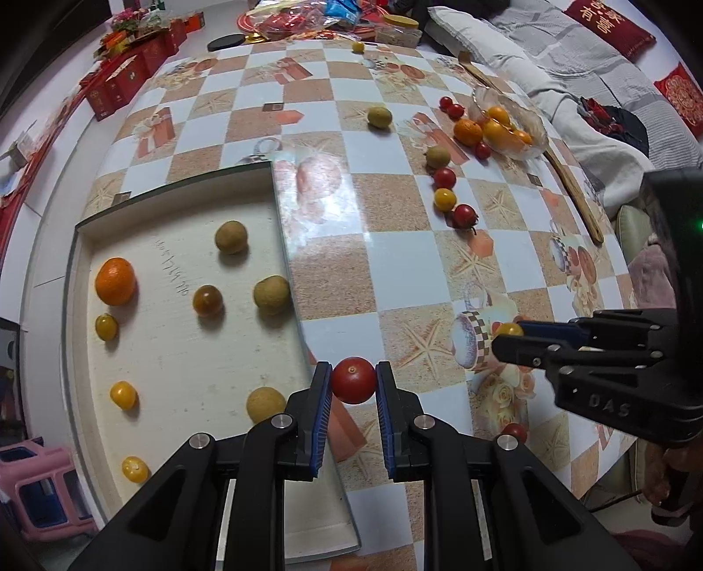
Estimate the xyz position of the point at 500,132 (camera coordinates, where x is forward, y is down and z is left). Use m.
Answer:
(0.237, -0.194, -0.170)

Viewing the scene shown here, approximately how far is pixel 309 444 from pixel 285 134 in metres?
0.279

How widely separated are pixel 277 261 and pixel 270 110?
202 mm

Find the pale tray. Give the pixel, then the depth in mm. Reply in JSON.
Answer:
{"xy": [185, 365], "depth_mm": 164}

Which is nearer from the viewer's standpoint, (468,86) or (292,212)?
(292,212)

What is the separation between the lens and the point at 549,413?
7.70 inches

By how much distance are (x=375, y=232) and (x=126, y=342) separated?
22.7cm

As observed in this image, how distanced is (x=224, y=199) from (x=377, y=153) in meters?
0.155

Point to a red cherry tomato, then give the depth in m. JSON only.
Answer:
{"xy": [354, 380], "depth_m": 0.106}

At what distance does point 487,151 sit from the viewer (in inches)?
10.12

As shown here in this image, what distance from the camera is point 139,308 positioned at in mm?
167

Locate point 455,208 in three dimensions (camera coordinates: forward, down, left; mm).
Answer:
(225, -83, -93)

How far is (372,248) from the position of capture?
0.214m

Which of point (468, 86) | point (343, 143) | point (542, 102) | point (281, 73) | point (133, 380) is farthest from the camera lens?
point (542, 102)

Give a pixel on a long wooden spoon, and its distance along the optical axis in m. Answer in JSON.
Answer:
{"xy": [571, 193], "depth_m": 0.282}

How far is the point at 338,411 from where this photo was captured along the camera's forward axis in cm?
17.7

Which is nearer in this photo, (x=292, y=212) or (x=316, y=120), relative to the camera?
(x=292, y=212)

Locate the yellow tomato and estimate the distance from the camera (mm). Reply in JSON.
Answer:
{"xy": [508, 329], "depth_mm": 159}

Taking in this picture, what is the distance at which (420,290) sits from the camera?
21.0 centimetres

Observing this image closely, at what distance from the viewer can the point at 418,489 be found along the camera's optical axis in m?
0.166

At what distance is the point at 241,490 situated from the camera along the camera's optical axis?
0.157ft
